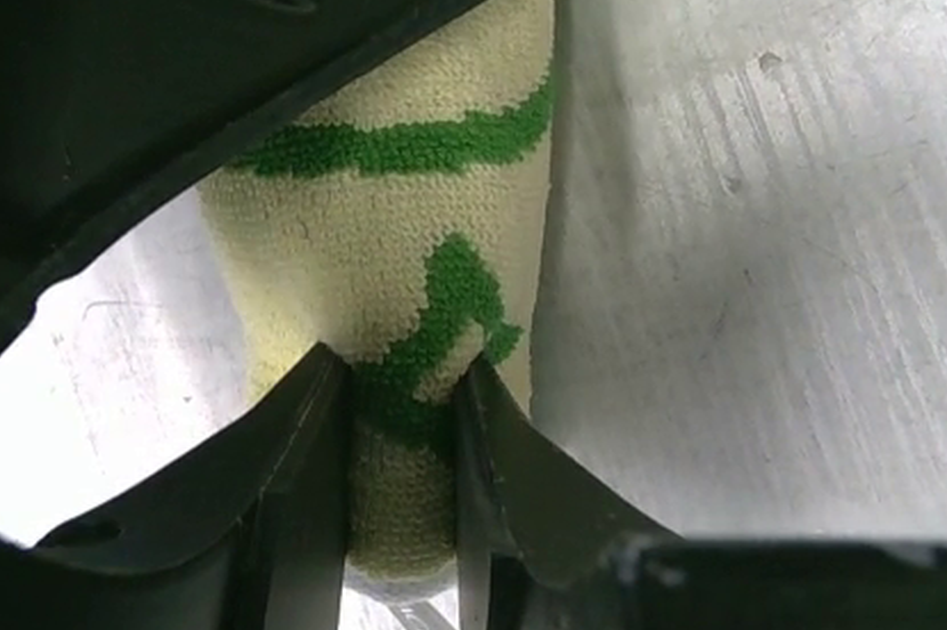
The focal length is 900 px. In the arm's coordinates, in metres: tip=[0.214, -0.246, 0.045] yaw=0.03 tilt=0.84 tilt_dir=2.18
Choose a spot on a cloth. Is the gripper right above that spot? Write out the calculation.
Cloth: pixel (391, 393)
Where the gripper would land: (506, 320)
Error right in the image ≈ 0.008 m (measured parallel to the ground, though from here the point appears left of the landing spot)
Error up in the image ≈ 0.002 m
Image right, in the arm's axes = (cos(yaw), sin(yaw)) = (cos(0.03), sin(0.03)) = (1.000, 0.030)
Image up, in the arm's axes = (-sin(yaw), cos(yaw)) = (-0.030, 1.000)
Move = error right · image right + error up · image up = 0.008 · (1.000, 0.030) + 0.002 · (-0.030, 1.000) = (0.008, 0.002) m
New position = tip + move = (0.214, -0.246) + (0.008, 0.002) = (0.222, -0.244) m
Length of the move = √(0.008² + 0.002²) = 0.008 m
Lined up (within 0.02 m)? 0.008 < 0.02, so yes
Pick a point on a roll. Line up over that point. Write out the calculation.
Roll: pixel (391, 202)
Where the gripper would land: (506, 320)
Error right in the image ≈ 0.007 m (measured parallel to the ground, though from here the point appears left of the landing spot)
Error up in the image ≈ 0.030 m
Image right, in the arm's axes = (cos(yaw), sin(yaw)) = (cos(0.03), sin(0.03)) = (1.000, 0.030)
Image up, in the arm's axes = (-sin(yaw), cos(yaw)) = (-0.030, 1.000)
Move = error right · image right + error up · image up = 0.007 · (1.000, 0.030) + 0.030 · (-0.030, 1.000) = (0.006, 0.030) m
New position = tip + move = (0.214, -0.246) + (0.006, 0.030) = (0.220, -0.216) m
Length of the move = √(0.006² + 0.030²) = 0.031 m
Lined up before the move (within 0.02 m)? 0.031 ≥ 0.02, so no
